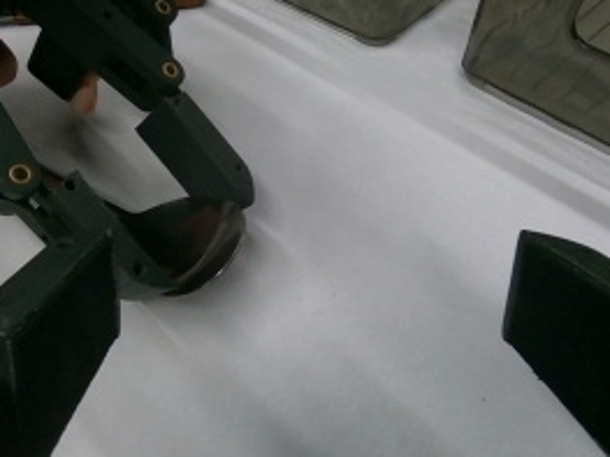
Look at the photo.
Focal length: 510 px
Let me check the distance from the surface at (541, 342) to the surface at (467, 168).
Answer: Looks like 10.2 cm.
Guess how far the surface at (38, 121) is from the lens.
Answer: The depth is 20.0 cm.
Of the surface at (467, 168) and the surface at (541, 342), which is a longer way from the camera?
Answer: the surface at (467, 168)
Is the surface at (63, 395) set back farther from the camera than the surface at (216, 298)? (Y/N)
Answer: N
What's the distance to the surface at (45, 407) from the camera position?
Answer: 6.5 cm from the camera.
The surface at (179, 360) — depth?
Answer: It's about 13.9 cm away.
